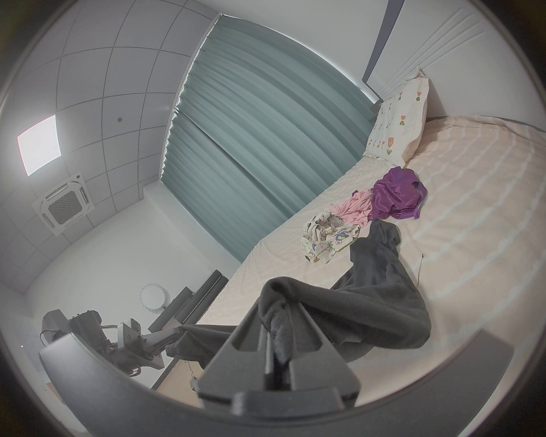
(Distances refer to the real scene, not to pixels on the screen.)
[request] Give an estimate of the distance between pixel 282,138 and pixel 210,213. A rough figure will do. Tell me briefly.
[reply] The distance of pixel 282,138 from pixel 210,213 is about 1.9 m.
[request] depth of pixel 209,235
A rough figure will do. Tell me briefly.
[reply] Looking through the camera, pixel 209,235 is about 3.0 m away.
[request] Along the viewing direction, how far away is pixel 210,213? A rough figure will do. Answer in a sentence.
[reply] From the viewpoint of this photo, pixel 210,213 is 2.7 m away.
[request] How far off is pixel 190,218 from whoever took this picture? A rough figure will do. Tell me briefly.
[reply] Pixel 190,218 lies at roughly 2.9 m from the camera.
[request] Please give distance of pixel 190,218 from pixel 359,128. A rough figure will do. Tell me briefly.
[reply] Pixel 190,218 and pixel 359,128 sit about 3.2 m from each other.
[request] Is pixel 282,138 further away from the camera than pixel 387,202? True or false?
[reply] true
